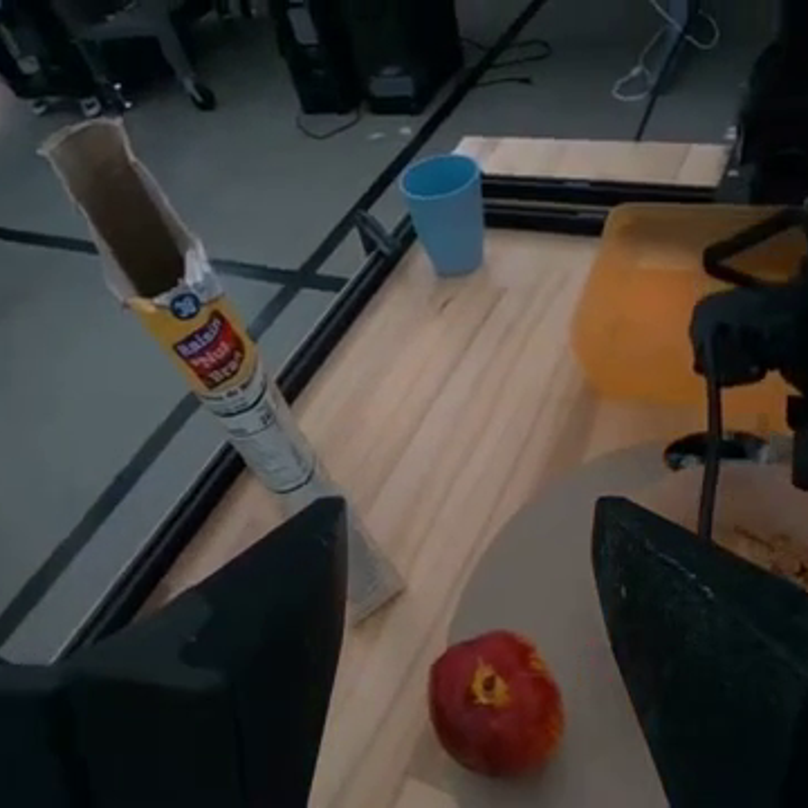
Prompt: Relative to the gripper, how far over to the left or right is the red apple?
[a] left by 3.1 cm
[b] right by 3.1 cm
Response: [b]

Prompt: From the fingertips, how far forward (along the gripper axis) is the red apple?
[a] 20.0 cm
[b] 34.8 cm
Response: [a]

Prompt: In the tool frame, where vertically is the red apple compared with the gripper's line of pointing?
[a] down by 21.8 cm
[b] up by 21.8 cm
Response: [a]

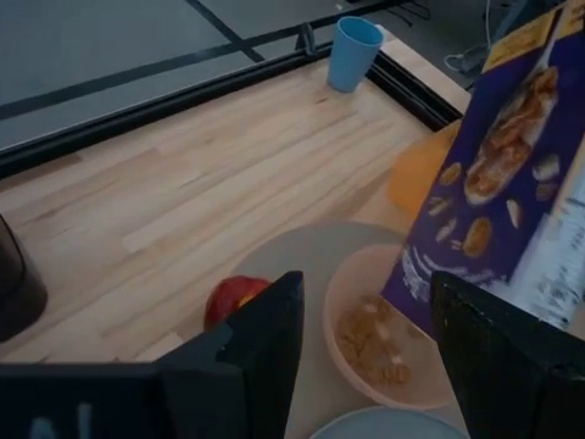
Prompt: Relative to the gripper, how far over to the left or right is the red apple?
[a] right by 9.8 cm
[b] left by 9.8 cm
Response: [b]

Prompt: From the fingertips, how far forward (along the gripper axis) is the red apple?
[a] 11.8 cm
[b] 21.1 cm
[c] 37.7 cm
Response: [b]

